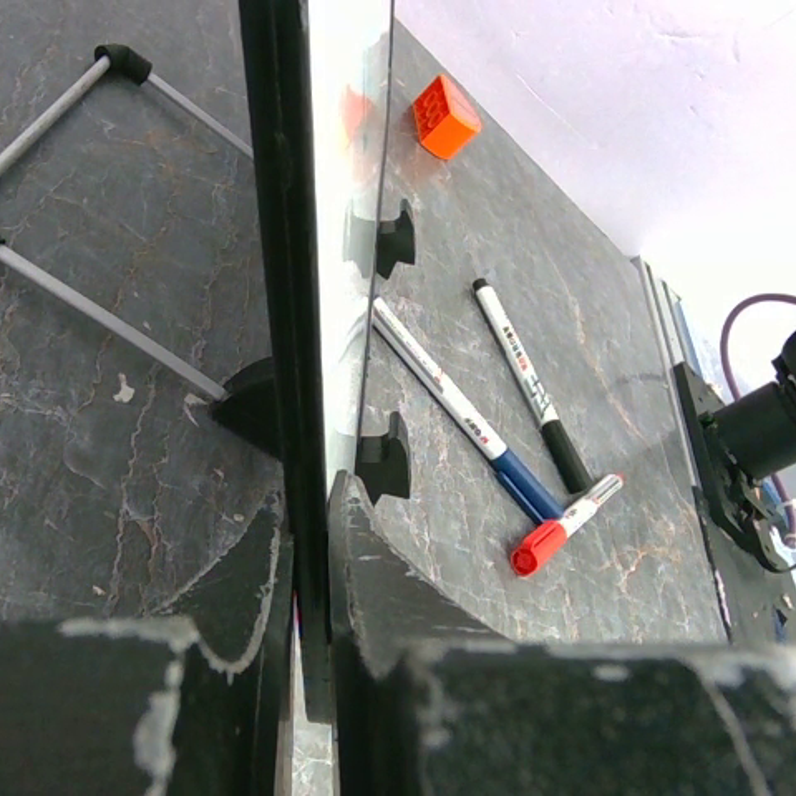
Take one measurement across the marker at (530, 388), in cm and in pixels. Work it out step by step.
Physical size ≈ 13.6 cm
Edges: (475, 282), (583, 489)
Size in the image = √((583 − 475)² + (489 − 282)²) = 233 px
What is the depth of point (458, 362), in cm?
37.4
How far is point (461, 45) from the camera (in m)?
0.709
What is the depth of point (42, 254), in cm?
22.6
